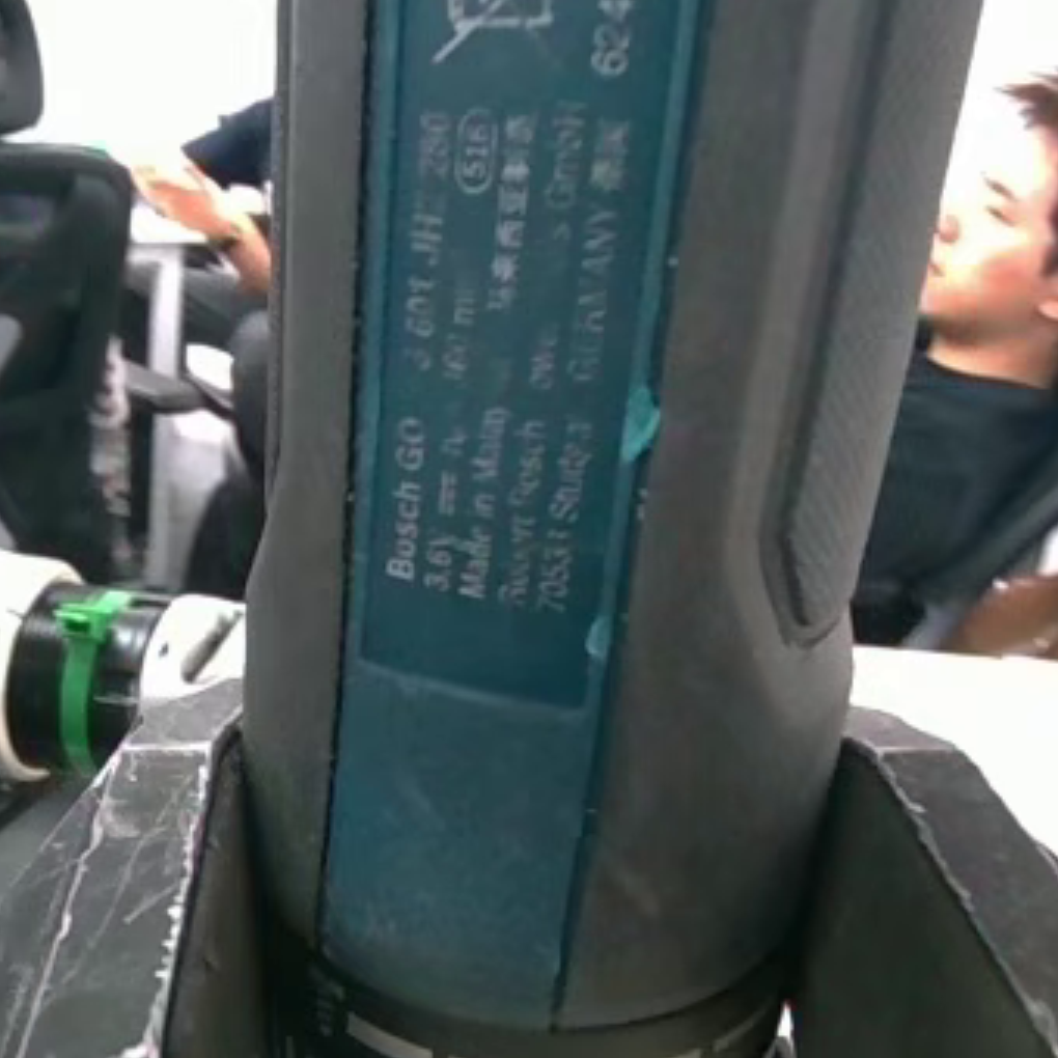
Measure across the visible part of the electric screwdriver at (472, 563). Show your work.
True size ≈ 3.3 cm
Endpoints: (258, 553), (851, 582)
Apparent size = √((851 − 258)² + (582 − 553)²) = 594 px
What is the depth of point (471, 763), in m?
0.066
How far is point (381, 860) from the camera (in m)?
0.070
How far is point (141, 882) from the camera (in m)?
0.064
